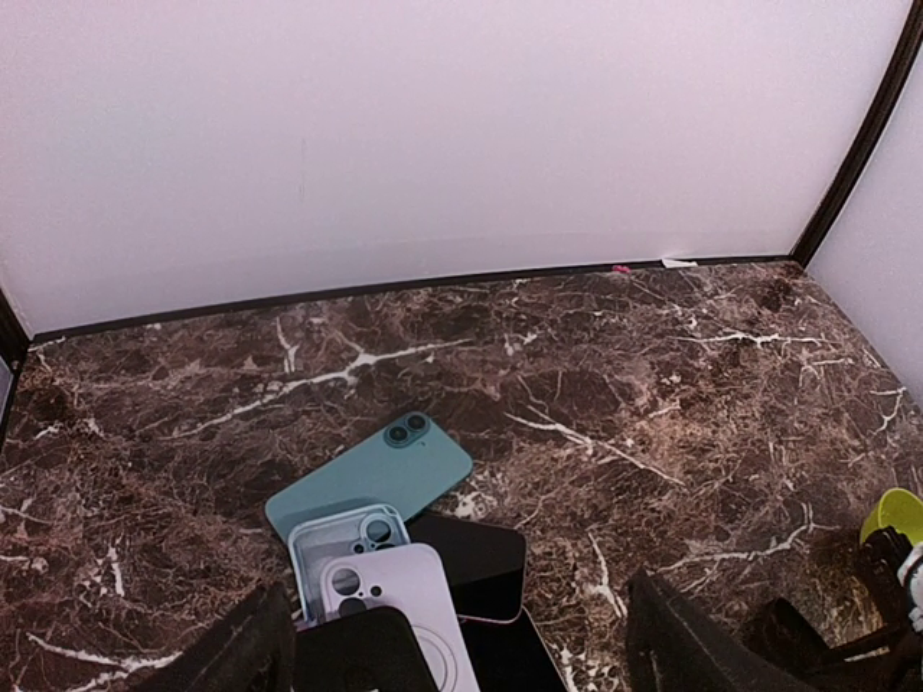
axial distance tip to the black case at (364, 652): 8.1 centimeters
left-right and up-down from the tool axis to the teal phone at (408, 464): 3.3 centimeters to the left, then 13.2 centimeters down
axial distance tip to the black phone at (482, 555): 16.6 centimeters
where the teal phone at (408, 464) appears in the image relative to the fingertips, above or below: above
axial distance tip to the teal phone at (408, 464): 22.4 centimeters
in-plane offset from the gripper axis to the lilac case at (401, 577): 3.2 centimeters to the left, then 14.7 centimeters down
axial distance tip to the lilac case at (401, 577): 13.0 centimeters
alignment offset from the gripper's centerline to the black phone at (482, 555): 1.8 centimeters to the right, then 16.6 centimeters down
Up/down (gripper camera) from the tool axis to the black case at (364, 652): down
